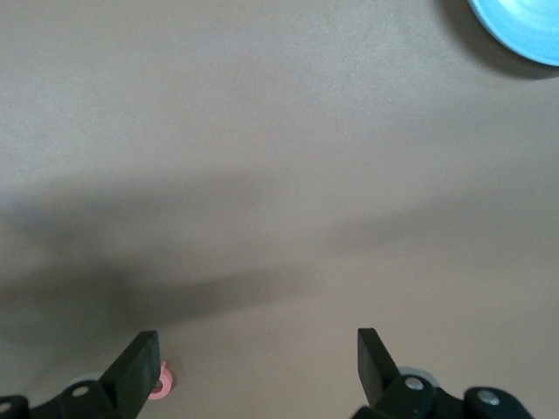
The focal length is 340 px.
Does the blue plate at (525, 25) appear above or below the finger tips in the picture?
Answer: In the picture, the blue plate at (525, 25) is above the finger tips.
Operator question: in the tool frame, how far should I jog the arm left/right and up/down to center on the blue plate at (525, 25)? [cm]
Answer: Move the gripper 19.4 cm to the right and 18.7 cm up.
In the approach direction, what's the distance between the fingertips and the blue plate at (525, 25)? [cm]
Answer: Estimated 10.7 cm.
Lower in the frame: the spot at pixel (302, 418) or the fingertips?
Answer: The spot at pixel (302, 418) is lower in the frame.
